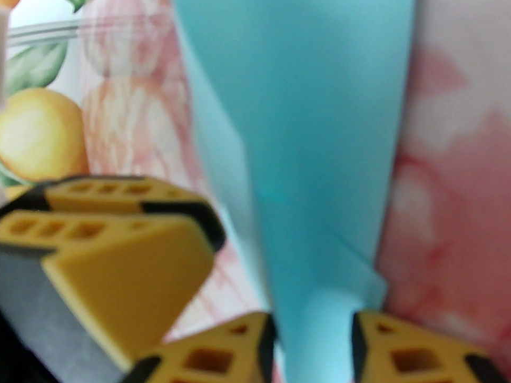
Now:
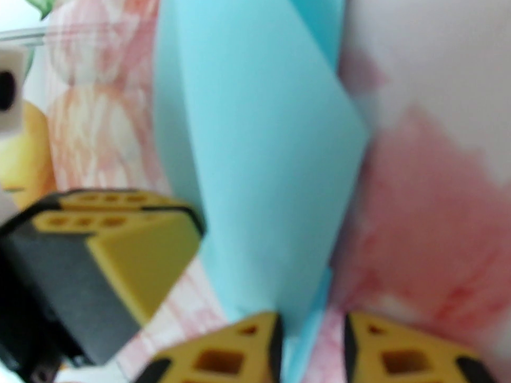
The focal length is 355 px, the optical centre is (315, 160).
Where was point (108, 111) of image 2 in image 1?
[145, 105]
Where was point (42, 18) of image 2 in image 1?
[75, 11]
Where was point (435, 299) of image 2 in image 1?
[501, 319]
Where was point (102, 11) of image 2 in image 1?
[138, 3]
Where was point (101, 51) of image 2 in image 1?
[138, 44]
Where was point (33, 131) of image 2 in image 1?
[67, 123]
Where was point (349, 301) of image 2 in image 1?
[407, 316]
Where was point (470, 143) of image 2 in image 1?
out of view
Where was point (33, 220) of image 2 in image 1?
moved
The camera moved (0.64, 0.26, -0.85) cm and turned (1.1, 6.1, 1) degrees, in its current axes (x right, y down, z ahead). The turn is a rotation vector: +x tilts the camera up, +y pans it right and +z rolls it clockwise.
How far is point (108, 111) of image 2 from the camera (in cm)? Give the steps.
Match in image 1: (145, 105)
Lens distortion: too large to triangulate
Estimated depth ≈ 20.2 cm
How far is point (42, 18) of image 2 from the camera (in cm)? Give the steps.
Match in image 1: (75, 11)
Lens distortion: too large to triangulate
Estimated depth ≈ 46.5 cm
